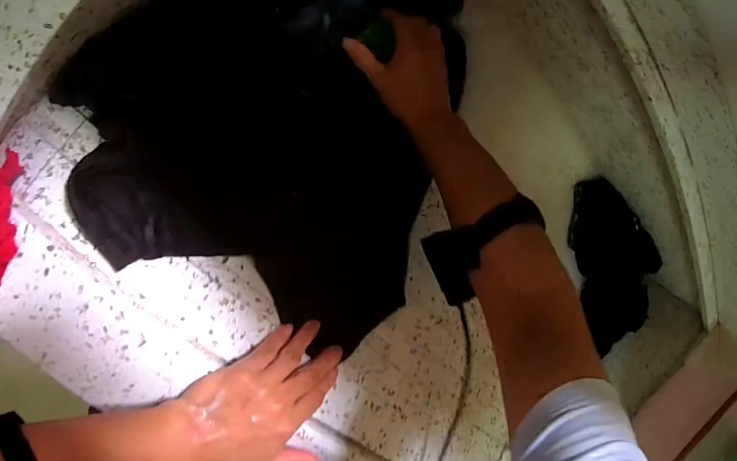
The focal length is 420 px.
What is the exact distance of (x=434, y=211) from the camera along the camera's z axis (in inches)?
17.85

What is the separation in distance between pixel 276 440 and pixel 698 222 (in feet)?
1.66

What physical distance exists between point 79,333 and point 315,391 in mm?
198

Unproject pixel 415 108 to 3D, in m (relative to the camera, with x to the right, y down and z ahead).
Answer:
(0.043, -0.107, 0.355)

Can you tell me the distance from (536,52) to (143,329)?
505mm

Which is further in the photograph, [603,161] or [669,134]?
[603,161]

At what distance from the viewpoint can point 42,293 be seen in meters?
0.23

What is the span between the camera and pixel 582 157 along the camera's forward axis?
0.54m

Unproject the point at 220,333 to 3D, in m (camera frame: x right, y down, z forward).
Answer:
(-0.118, 0.083, 0.313)

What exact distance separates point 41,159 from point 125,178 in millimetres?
74

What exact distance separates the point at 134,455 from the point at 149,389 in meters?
0.07

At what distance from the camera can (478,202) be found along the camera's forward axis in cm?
34.0

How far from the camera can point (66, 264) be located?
235mm

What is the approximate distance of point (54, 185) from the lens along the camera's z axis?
0.25 m

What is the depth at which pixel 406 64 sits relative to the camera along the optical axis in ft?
1.17

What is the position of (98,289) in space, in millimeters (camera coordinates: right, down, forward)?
(-192, 40, 250)

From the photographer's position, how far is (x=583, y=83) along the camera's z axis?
0.42 metres

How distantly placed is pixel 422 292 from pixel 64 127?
37.3 cm

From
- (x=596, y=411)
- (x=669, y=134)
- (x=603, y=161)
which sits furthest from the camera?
(x=603, y=161)

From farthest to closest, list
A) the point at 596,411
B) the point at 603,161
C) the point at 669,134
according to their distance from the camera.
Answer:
the point at 603,161, the point at 669,134, the point at 596,411

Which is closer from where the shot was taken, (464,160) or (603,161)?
(464,160)

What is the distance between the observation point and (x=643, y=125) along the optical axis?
0.38m
